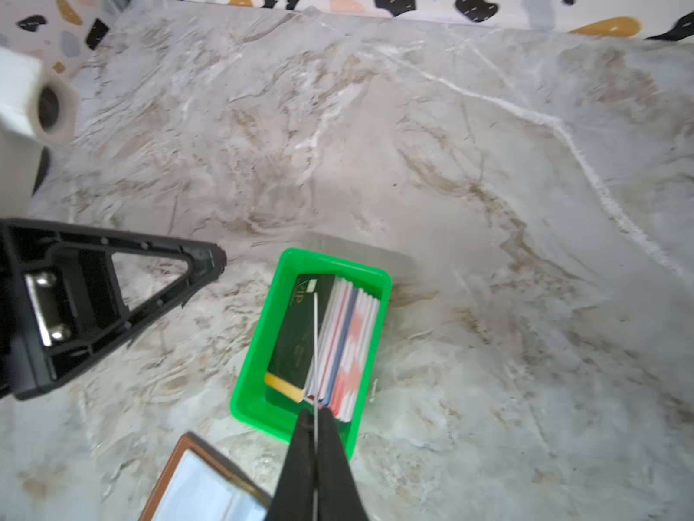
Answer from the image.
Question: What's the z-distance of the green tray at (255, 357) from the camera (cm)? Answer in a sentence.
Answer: From where the picture was taken, the green tray at (255, 357) is about 22.6 cm away.

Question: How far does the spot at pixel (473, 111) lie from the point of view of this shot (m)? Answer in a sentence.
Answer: The spot at pixel (473, 111) has a depth from the camera of 0.321 m.

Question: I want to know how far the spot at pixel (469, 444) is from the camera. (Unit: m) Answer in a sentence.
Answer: Relative to the camera, the spot at pixel (469, 444) sits at a depth of 0.225 m.

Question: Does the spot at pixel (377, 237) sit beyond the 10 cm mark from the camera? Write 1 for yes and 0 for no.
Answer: 1

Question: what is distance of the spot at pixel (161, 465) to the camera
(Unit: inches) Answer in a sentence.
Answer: Seen from the camera, the spot at pixel (161, 465) lies at a depth of 9.4 in.

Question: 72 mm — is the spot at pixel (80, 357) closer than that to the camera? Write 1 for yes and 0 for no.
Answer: 0

